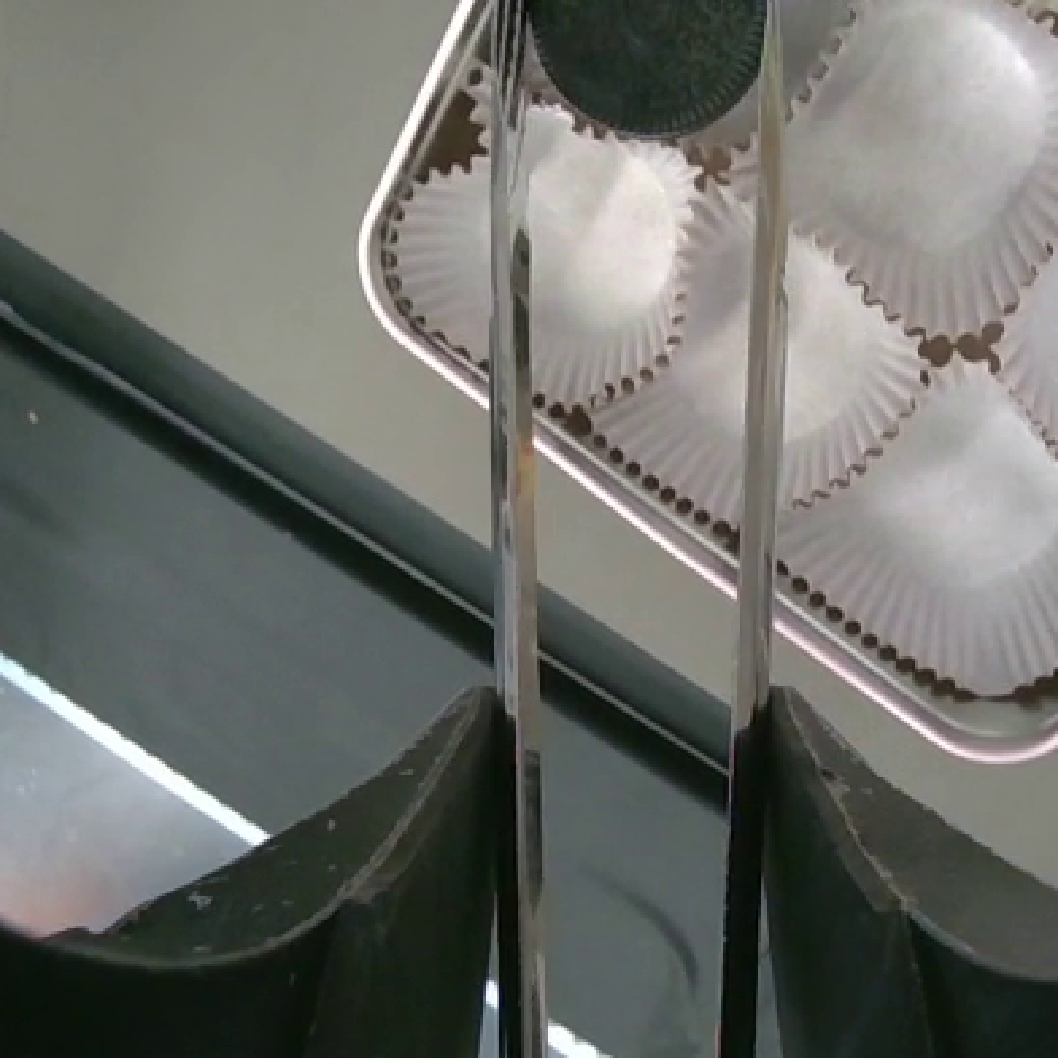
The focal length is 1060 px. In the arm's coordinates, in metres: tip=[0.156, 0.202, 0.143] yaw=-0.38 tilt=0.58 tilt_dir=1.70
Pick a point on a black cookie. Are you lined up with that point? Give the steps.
Black cookie: pixel (651, 6)
Spot straight below the gripper: (771, 507)
Offset right in the picture: about 0.004 m
Offset up in the picture: about 0.088 m
Picture right, in the arm's axes = (cos(yaw), sin(yaw)) = (cos(-0.38), sin(-0.38)) = (0.929, -0.371)
Picture up, in the arm's axes = (-sin(yaw), cos(yaw)) = (0.371, 0.929)
Move = offset right * picture right + offset up * picture up = 0.004 * (0.929, -0.371) + 0.088 * (0.371, 0.929) = (0.036, 0.080) m
Target = tip + move = (0.156, 0.202) + (0.036, 0.080) = (0.192, 0.282) m
Length of the move = sqrt(0.036^2 + 0.080^2) = 0.088 m
Lined up (within 0.02 m)? 0.088 >= 0.02, so no
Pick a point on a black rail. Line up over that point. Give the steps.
Black rail: pixel (149, 422)
Spot straight below the gripper: (771, 507)
Offset right in the picture: about -0.211 m
Offset up in the picture: about -0.008 m (measured parallel to the ground, though from here the point appears above the landing spot)
Picture right, in the arm's axes = (cos(yaw), sin(yaw)) = (cos(-0.38), sin(-0.38)) = (0.929, -0.371)
Picture up, in the arm's axes = (-sin(yaw), cos(yaw)) = (0.371, 0.929)
Move = offset right * picture right + offset up * picture up = -0.211 * (0.929, -0.371) + (-0.008) * (0.371, 0.929) = (-0.199, 0.071) m
Target = tip + move = (0.156, 0.202) + (-0.199, 0.071) = (-0.043, 0.273) m
Length of the move = sqrt((-0.199)^2 + 0.071^2) = 0.211 m
Lined up to begin with (within 0.02 m)? 0.211 >= 0.02, so no
